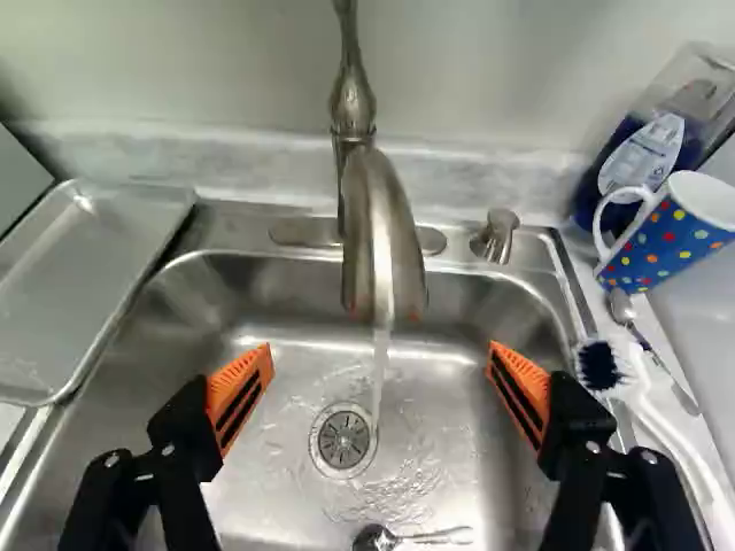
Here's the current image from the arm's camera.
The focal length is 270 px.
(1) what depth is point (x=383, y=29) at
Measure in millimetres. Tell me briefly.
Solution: From where the picture was taken, point (x=383, y=29) is about 292 millimetres away.
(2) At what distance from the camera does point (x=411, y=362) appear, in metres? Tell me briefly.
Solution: Point (x=411, y=362) has a depth from the camera of 0.512 metres.
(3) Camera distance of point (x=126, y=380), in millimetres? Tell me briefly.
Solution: The camera sees point (x=126, y=380) at a depth of 316 millimetres.
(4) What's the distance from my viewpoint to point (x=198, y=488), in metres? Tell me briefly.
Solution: In this image, the depth of point (x=198, y=488) is roughly 0.091 metres.
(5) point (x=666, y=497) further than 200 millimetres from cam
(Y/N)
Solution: N.
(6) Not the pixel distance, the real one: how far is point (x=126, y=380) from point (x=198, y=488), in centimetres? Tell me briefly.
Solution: The distance separating point (x=126, y=380) and point (x=198, y=488) is roughly 32.7 centimetres.
